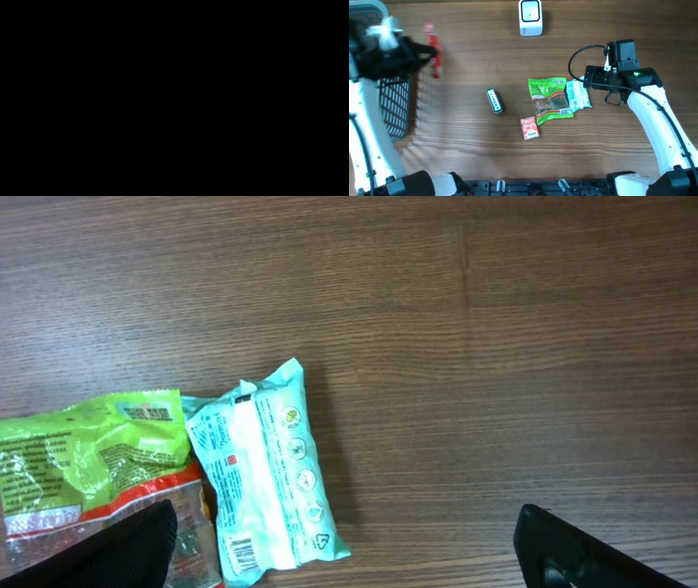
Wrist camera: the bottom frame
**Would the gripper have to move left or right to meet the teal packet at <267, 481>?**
Hmm, left.

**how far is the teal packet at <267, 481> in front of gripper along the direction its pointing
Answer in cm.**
9.3 cm or so.

